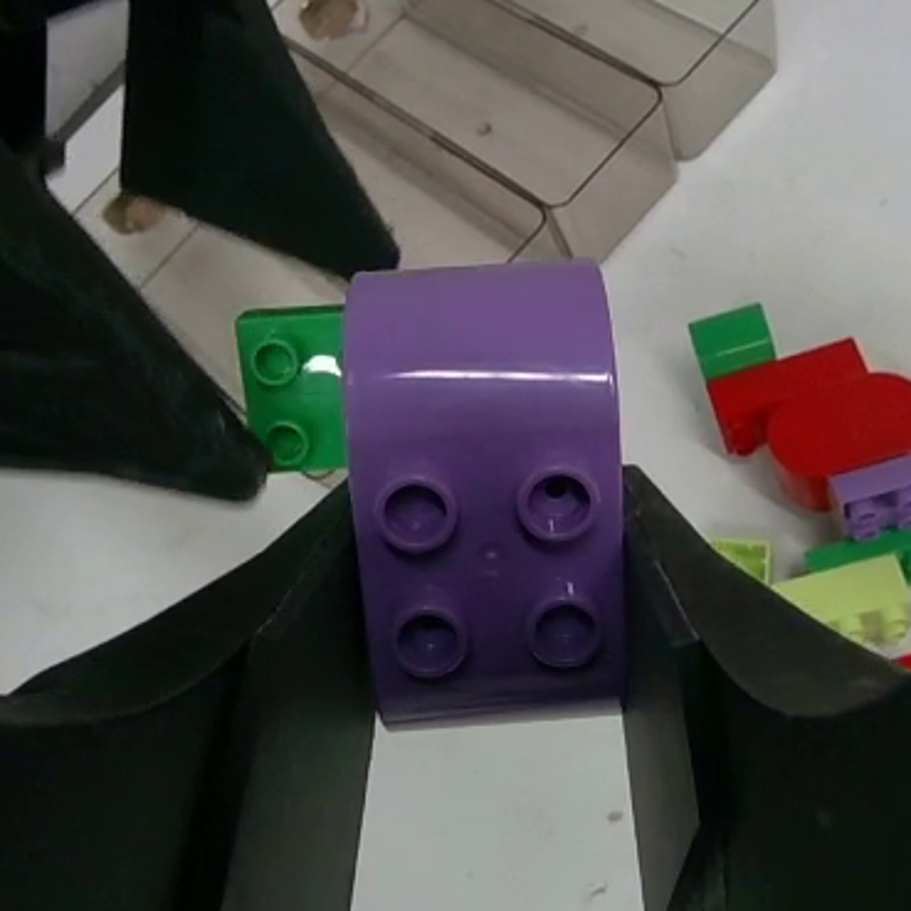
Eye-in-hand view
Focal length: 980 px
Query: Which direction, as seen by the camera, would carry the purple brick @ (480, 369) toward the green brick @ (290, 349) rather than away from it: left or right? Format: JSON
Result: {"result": "left"}
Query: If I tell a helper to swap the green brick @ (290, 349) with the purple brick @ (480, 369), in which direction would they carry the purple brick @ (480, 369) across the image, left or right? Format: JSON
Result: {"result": "left"}
